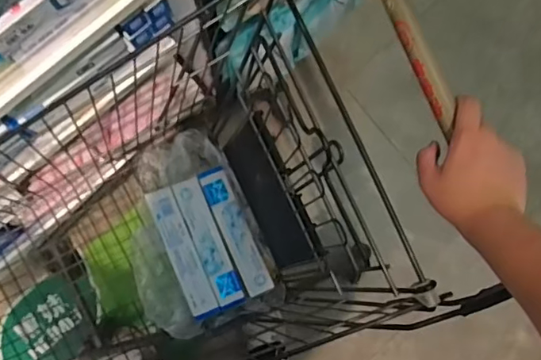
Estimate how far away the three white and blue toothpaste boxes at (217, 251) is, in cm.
92.9
